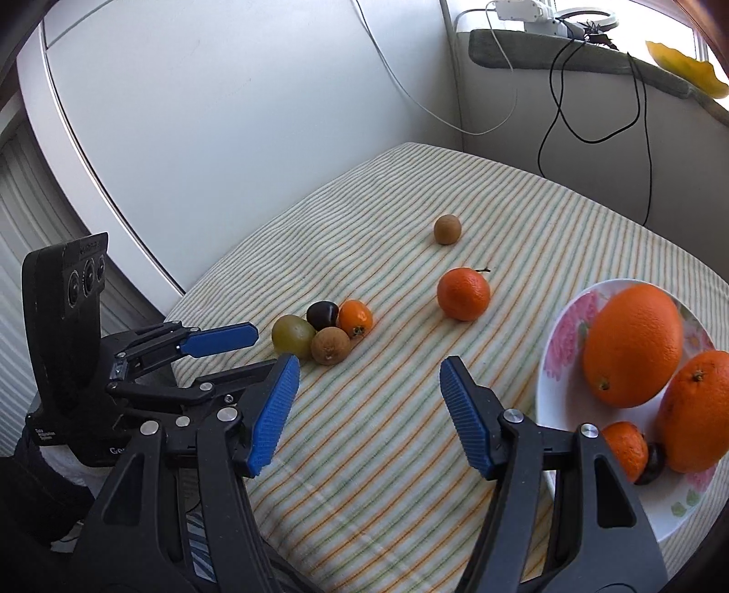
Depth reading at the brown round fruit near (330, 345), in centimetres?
~18.2 centimeters.

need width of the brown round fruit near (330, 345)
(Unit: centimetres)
~2.8 centimeters.

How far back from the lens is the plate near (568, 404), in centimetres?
~11.9 centimeters.

